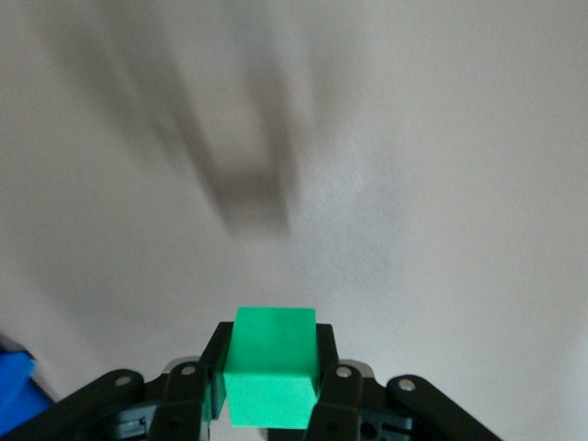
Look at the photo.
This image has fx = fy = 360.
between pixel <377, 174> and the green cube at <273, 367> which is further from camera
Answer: pixel <377, 174>
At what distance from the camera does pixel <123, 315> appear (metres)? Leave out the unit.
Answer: 0.248
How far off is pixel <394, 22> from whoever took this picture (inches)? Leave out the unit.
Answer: 5.9
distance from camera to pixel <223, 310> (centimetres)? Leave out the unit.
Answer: 24.6
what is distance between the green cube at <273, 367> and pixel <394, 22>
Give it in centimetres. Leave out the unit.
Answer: 14.7
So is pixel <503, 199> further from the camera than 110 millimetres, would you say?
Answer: Yep
